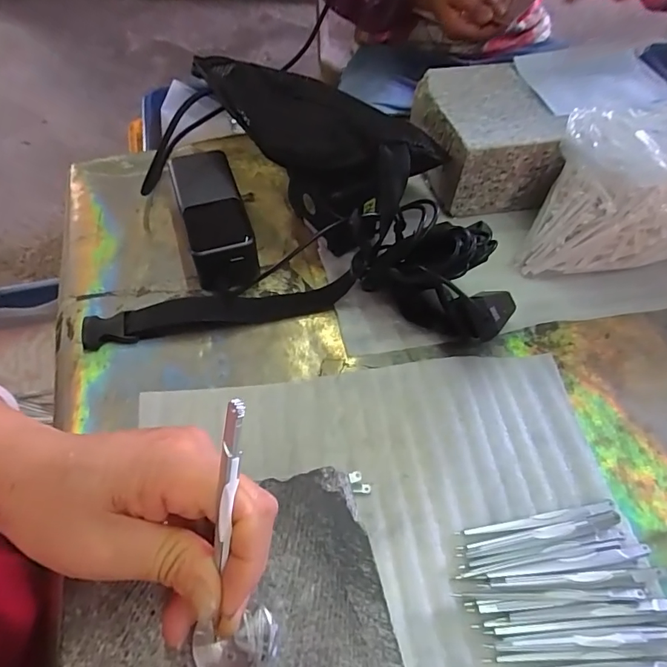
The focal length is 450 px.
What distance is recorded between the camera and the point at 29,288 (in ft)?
2.14

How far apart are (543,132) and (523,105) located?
1.95 inches

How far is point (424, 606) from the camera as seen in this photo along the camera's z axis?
0.883 feet

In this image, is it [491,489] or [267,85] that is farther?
[267,85]

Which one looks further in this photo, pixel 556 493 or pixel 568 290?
pixel 568 290

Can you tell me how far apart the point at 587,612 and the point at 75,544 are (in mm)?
271

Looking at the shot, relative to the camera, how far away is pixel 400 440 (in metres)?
0.32

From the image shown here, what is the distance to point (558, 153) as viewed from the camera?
413mm

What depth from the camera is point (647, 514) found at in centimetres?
30.3

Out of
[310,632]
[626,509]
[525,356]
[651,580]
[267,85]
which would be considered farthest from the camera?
[267,85]

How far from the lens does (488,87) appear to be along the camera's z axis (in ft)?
1.45

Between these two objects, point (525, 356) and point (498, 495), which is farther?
point (525, 356)

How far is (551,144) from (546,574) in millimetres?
345

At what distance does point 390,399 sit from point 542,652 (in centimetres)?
17.0

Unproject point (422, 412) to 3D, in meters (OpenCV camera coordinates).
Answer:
(0.064, 0.057, 0.327)

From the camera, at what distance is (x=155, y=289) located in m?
0.40

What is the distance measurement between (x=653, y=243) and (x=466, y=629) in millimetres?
319

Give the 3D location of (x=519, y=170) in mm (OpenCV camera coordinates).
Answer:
(172, -152, 423)

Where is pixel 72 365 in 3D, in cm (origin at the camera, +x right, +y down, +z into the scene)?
(-20.2, 2.5, 35.3)

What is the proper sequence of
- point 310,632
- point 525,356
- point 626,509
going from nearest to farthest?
point 310,632 → point 626,509 → point 525,356

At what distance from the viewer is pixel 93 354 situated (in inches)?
14.06

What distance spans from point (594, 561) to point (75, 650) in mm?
286

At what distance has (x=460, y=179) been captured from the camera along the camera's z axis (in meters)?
0.41
